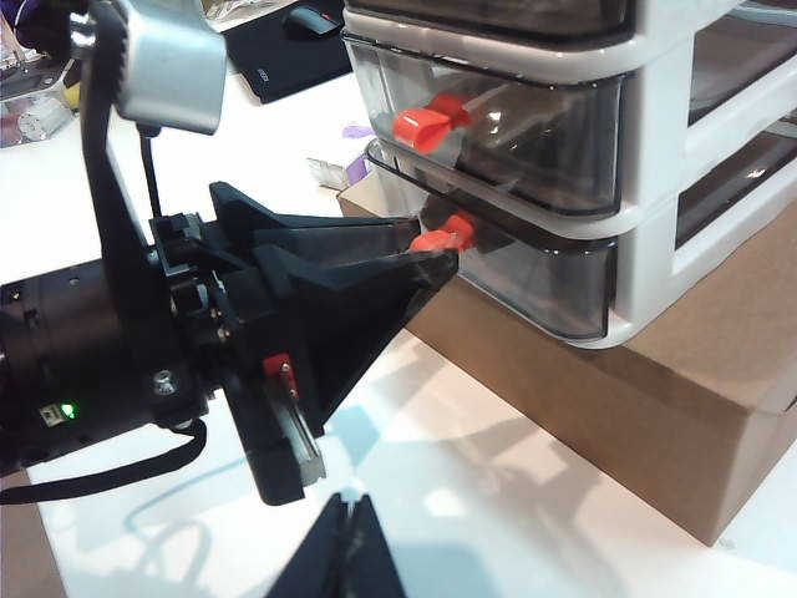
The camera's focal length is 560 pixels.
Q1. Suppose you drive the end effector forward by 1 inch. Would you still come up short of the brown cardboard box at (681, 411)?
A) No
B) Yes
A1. B

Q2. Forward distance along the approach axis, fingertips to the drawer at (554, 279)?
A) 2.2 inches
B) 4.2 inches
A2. B

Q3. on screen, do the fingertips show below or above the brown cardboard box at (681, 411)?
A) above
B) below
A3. B

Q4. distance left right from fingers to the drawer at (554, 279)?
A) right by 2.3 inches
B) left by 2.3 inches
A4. A

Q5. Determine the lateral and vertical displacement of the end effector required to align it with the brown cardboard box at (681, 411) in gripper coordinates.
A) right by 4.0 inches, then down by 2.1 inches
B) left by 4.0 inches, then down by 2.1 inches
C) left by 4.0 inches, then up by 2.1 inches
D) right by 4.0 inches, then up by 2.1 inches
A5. A

